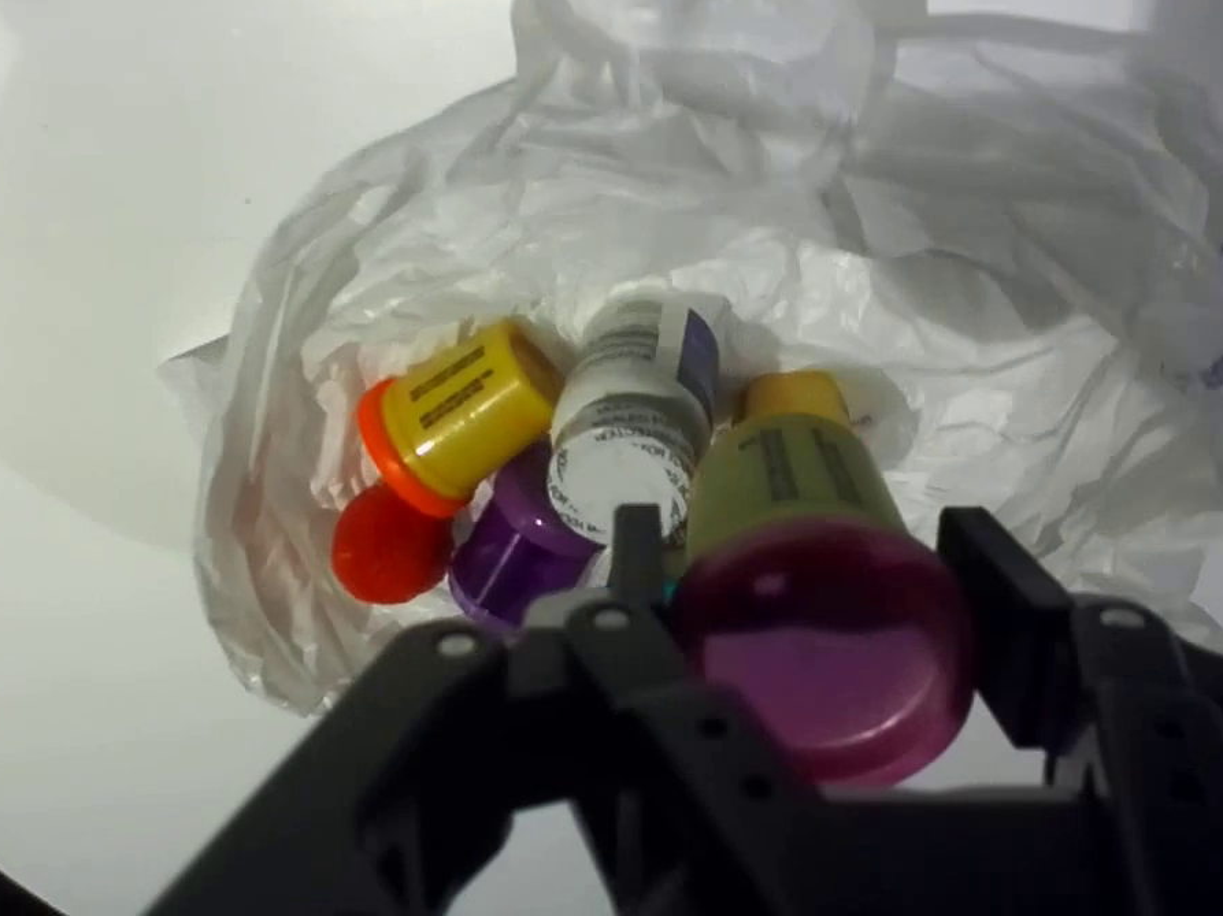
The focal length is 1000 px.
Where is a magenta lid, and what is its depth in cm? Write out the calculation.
Position in the image: (821, 623)
Endpoints: (741, 537), (950, 743)
Size in pixels = sqrt((950 - 741)**2 + (743 - 537)**2) = 293 px
Real size ~ 4.3 cm
Distance from the camera = focal length * real size / size in pixels = 1000 * 4.3 / 293 = 14.7 cm
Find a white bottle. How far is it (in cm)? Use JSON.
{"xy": [633, 421], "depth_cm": 26.6}
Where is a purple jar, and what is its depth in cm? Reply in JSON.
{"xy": [523, 555], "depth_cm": 34.9}
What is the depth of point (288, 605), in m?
0.364
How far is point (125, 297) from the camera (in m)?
0.356
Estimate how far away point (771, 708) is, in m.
0.149
